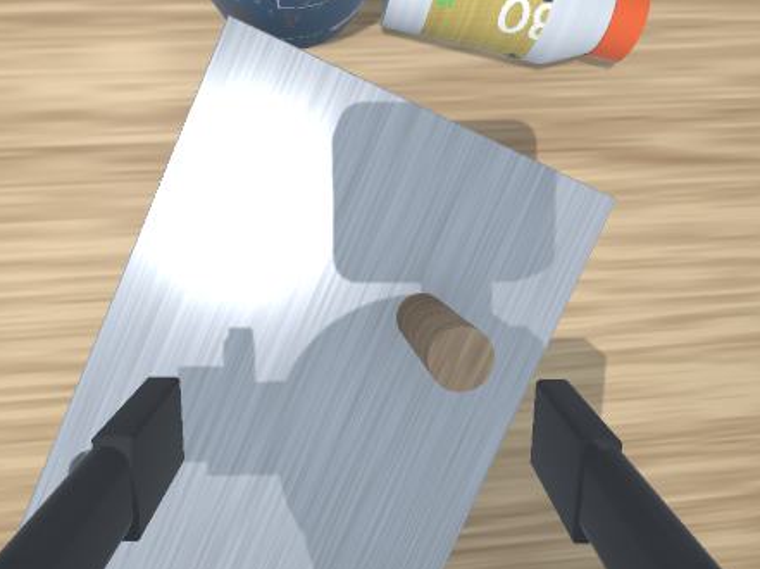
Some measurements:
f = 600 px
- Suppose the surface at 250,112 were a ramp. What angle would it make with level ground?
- Around 0 deg
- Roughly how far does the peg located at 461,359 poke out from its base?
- Around 5.3 cm
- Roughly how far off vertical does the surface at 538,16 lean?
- Around 56 deg
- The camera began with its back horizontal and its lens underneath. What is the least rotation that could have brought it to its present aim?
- Around 11 deg
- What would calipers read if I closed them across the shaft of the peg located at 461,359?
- Around 1.7 cm
